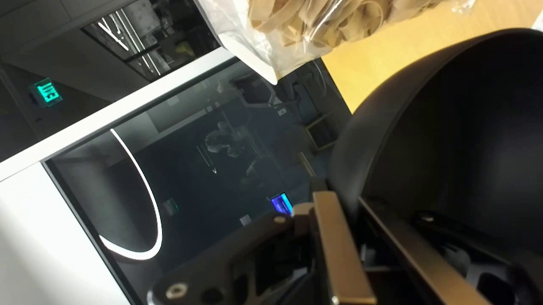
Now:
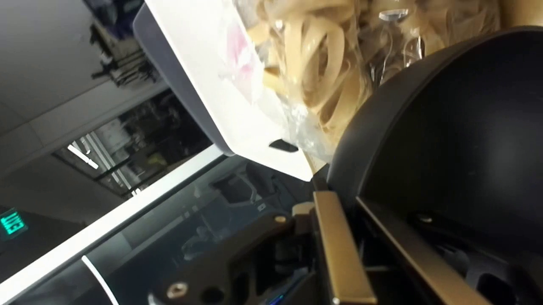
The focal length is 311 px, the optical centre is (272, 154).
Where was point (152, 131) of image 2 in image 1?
[183, 17]
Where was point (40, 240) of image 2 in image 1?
[75, 112]
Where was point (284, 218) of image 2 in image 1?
on the gripper
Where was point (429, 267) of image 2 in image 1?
on the gripper
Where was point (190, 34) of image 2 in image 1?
out of view
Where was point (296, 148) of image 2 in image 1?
hidden
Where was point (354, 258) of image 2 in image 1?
on the gripper
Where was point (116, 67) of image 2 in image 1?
out of view
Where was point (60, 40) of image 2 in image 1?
out of view
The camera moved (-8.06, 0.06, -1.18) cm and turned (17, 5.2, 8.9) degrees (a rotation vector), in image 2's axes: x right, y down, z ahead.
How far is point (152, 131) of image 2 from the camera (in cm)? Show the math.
Match in image 1: (183, 17)
Lens distortion: small
With the camera's turn undone = (183, 17) rotated by (-17, -5.2, -8.9) degrees = (147, 131)
Disparity in x = 147 - 152 = -5 px, too small to triangulate
Depth by eye ≈ 383.6 cm
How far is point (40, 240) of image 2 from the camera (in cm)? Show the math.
Match in image 1: (75, 112)
Lens distortion: small
With the camera's turn undone = (75, 112) rotated by (-17, -5.2, -8.9) degrees = (31, 241)
Disparity in x = 31 - 40 = -9 px, too small to triangulate
Depth by eye ≈ 321.5 cm
